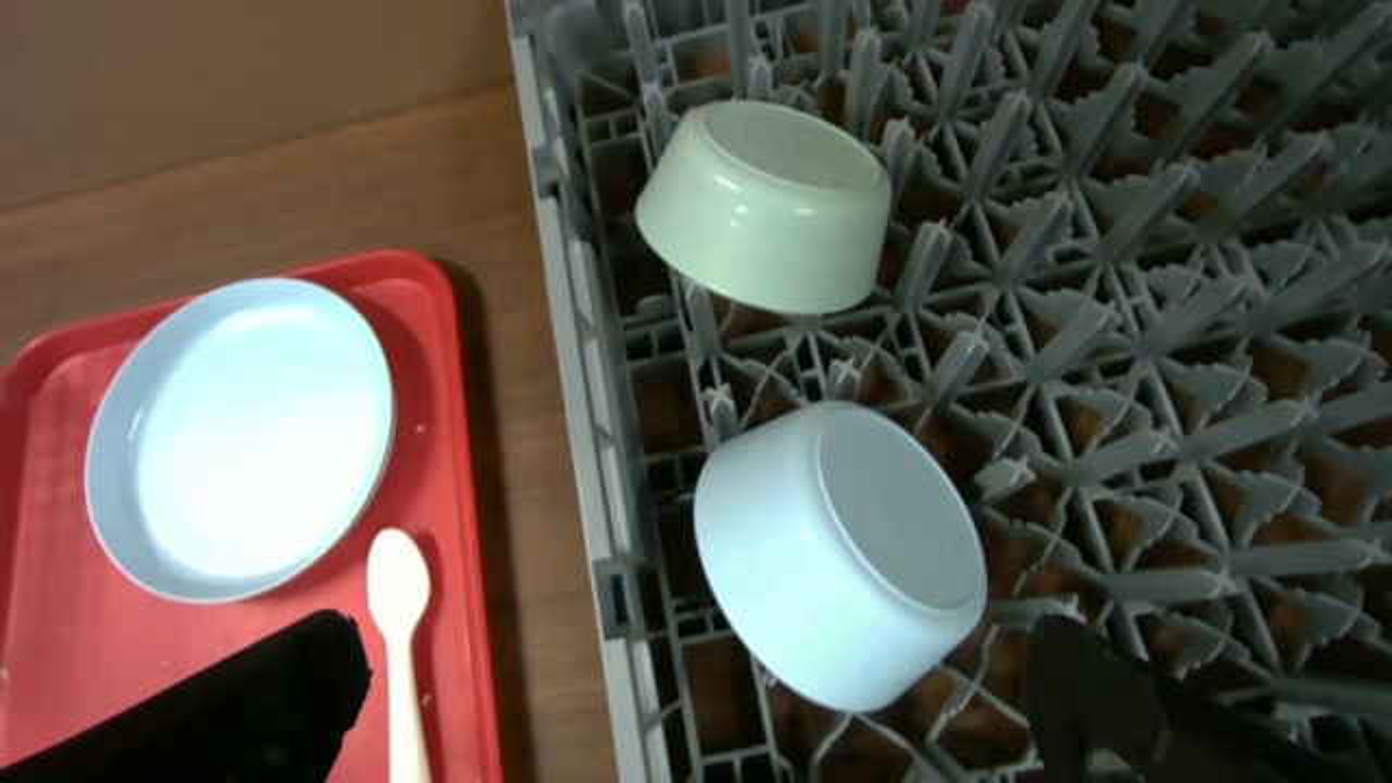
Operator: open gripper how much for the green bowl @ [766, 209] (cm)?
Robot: 10.3 centimeters, roughly.
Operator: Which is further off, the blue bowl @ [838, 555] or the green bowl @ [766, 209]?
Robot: The green bowl is deeper.
